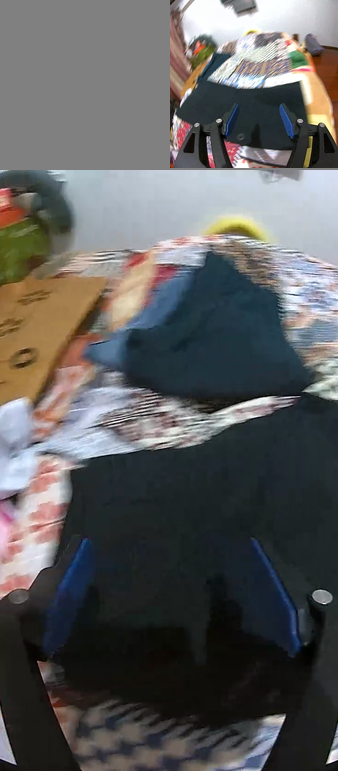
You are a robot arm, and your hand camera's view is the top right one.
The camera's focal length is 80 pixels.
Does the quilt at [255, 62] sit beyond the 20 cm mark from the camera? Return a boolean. True
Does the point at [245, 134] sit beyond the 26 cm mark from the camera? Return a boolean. False
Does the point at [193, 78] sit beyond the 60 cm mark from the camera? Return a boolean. True
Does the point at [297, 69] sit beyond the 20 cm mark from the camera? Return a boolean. True
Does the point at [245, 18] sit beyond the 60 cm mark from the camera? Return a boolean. True
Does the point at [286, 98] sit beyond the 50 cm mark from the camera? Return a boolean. False
